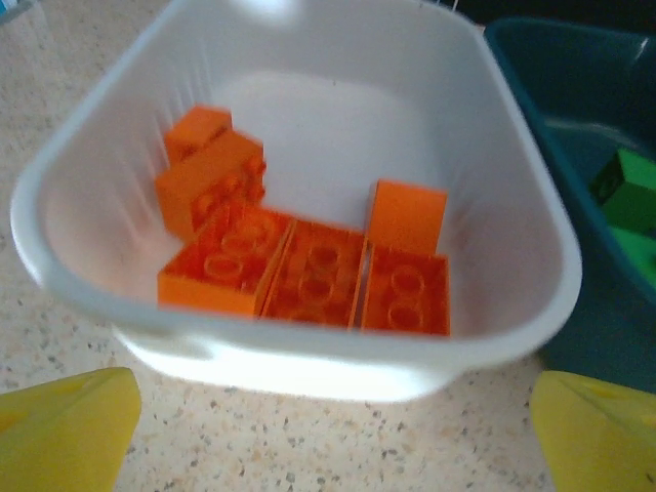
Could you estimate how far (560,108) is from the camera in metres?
0.287

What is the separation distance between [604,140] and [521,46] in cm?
9.8

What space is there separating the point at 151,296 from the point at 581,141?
0.296 meters

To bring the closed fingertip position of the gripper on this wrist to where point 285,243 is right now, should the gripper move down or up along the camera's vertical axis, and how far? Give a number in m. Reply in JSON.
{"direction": "up", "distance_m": 0.035}

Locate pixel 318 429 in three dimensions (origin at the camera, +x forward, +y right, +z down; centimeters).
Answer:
(13.8, -0.3, 6.4)

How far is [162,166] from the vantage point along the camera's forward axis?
0.181 metres

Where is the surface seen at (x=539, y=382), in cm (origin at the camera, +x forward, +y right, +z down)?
(9.0, 4.8, 3.1)

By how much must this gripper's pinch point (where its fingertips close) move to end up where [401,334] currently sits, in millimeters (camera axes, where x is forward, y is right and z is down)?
(48, 25, -3)

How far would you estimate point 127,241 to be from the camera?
157 mm

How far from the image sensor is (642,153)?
0.281 metres

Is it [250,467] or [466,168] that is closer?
[250,467]

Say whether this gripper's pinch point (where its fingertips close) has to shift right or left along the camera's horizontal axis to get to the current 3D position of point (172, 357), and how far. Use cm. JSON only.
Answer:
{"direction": "left", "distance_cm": 5.0}

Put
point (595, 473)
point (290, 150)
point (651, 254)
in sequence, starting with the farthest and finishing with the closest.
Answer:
point (290, 150), point (651, 254), point (595, 473)

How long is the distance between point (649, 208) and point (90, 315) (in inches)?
10.15

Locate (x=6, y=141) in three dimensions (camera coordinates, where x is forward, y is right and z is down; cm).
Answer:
(21.2, -17.2, -5.5)

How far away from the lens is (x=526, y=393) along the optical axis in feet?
0.517

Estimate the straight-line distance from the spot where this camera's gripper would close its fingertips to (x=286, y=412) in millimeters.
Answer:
56

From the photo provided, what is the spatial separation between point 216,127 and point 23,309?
0.357ft

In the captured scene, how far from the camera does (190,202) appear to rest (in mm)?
155

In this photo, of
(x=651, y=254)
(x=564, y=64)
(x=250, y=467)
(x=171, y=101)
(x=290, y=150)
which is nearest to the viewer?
(x=250, y=467)

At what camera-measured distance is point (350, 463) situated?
5.22 inches

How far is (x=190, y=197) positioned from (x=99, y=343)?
0.210ft

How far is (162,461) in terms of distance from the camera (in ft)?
0.412

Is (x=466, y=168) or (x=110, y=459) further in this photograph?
(x=466, y=168)

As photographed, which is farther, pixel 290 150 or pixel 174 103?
pixel 290 150

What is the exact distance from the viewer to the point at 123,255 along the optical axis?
156 millimetres

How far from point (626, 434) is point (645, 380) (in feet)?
0.261
